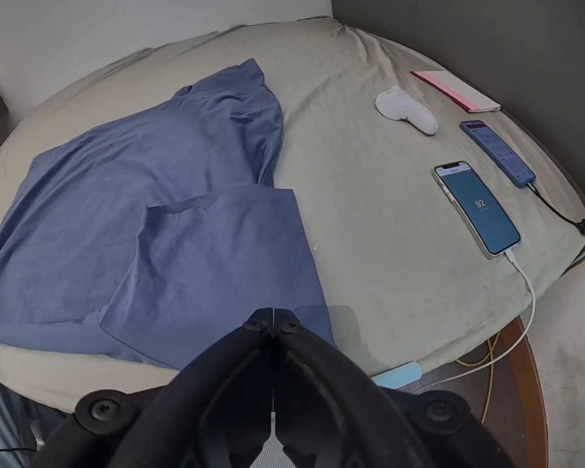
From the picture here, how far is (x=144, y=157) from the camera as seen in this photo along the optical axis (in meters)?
0.34

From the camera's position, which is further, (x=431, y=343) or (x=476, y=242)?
(x=476, y=242)

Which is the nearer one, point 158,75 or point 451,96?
point 451,96

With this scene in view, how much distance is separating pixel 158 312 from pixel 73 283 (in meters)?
0.15

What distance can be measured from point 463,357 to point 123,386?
31.1cm

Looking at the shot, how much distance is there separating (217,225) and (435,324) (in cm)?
23.5

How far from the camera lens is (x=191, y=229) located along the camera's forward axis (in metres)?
0.25

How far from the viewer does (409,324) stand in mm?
193

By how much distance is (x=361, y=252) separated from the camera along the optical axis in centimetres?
23.7

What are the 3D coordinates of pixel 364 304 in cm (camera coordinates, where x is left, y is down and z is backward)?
(-6.4, 6.4, -20.8)

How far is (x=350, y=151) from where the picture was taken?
1.061ft

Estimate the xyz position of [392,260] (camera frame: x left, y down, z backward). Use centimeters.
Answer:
(-9.9, 2.8, -23.0)

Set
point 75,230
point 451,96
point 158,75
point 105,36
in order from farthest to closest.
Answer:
1. point 105,36
2. point 158,75
3. point 451,96
4. point 75,230

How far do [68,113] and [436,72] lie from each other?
1241 millimetres

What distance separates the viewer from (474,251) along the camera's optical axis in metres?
0.23

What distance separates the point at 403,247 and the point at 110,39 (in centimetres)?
162.3

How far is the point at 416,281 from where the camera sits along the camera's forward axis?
0.22 metres

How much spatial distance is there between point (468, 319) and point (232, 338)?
0.22 metres

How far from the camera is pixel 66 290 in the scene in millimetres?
213

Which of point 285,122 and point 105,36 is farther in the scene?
point 105,36

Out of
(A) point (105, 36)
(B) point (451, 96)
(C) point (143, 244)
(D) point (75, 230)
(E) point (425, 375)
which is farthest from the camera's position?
(A) point (105, 36)

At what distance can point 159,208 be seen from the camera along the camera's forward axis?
0.840ft

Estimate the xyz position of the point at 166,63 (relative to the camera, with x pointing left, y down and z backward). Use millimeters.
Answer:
(468, -635, -672)
